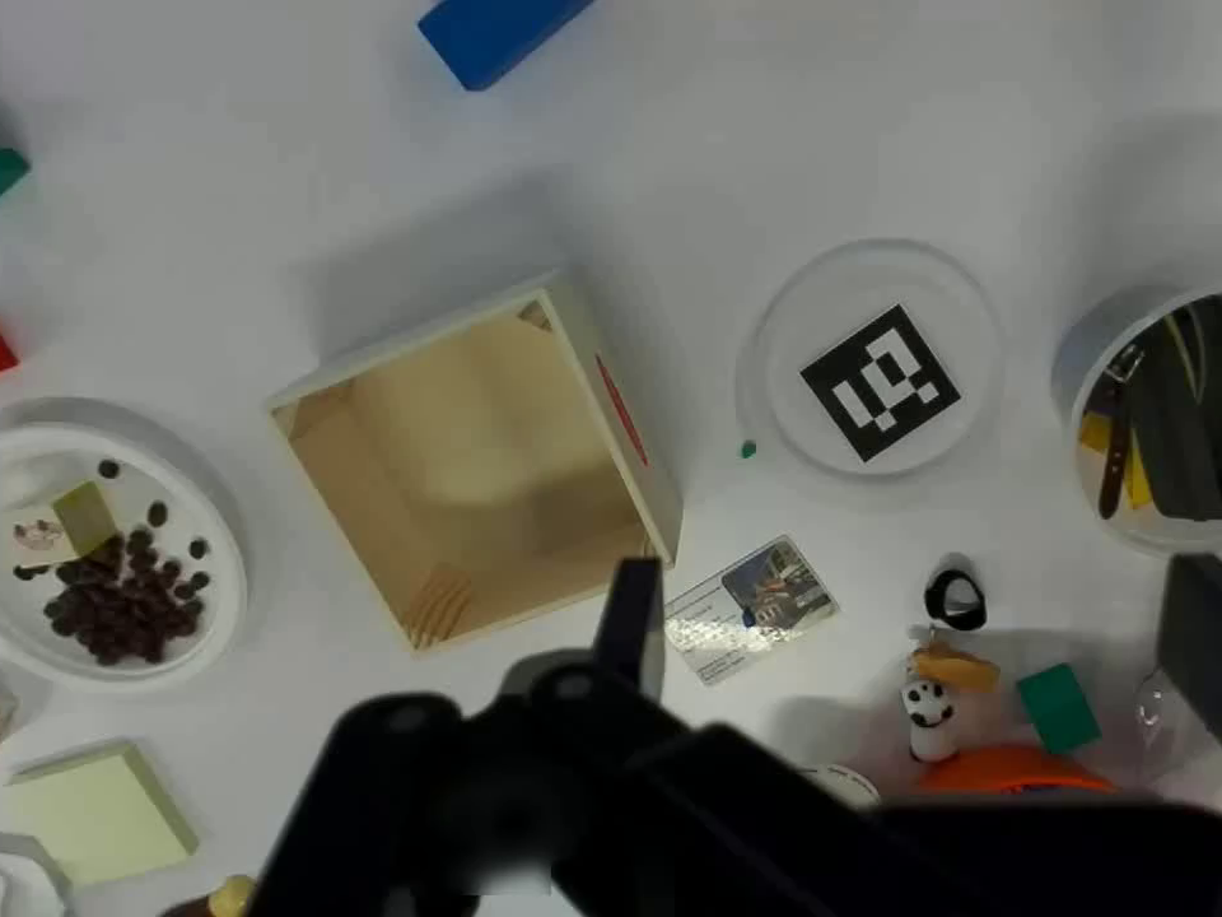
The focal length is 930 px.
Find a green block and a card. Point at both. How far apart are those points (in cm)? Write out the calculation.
Green block: pixel (1049, 692), depth ~ 48.0 cm
Card: pixel (761, 603), depth ~ 48.6 cm
Difference in the image plane ~ 15.4 cm
Depth difference = 48.6 - 48.0 = 0.6 cm
Straight-line distance = sqrt(difference in the image plane**2 + depth difference**2) = sqrt(15.4**2 + 0.6**2) = 15.4 cm
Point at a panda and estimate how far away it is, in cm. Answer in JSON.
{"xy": [931, 711], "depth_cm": 48.6}
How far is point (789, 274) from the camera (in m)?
0.419
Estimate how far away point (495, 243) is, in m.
0.416
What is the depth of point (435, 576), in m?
0.462
